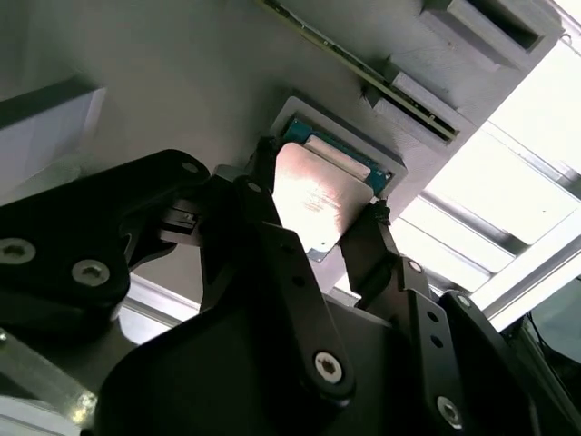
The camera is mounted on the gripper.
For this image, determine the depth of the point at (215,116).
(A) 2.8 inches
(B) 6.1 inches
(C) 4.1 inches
(B)
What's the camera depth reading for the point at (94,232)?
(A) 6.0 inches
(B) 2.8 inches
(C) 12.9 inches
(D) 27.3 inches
(B)
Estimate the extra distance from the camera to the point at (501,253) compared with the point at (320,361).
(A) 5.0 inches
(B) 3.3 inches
(A)
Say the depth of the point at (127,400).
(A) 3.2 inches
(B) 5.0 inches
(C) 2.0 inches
(C)
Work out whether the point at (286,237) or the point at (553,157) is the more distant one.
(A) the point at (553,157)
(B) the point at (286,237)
(A)
